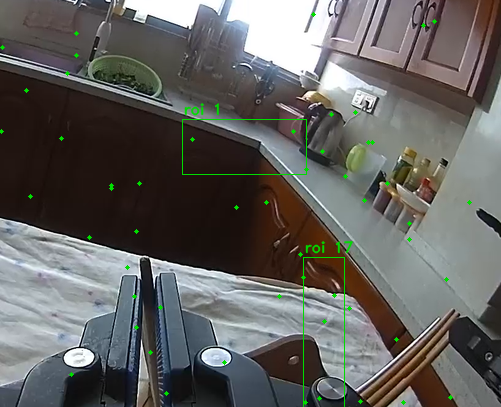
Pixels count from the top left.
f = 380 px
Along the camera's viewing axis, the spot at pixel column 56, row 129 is 114.0 centimeters out.
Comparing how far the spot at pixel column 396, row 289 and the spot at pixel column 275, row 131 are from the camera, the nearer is the spot at pixel column 396, row 289.
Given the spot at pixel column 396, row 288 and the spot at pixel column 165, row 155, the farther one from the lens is the spot at pixel column 165, row 155.
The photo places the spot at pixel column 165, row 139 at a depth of 128.3 centimeters.
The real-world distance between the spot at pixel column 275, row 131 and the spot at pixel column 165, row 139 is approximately 70.5 centimeters.
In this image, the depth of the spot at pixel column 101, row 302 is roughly 39.5 centimeters.
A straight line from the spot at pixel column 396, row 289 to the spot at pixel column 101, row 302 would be 57.2 centimeters long.
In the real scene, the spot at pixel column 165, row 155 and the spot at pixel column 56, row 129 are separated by 39.6 centimeters, point to point.
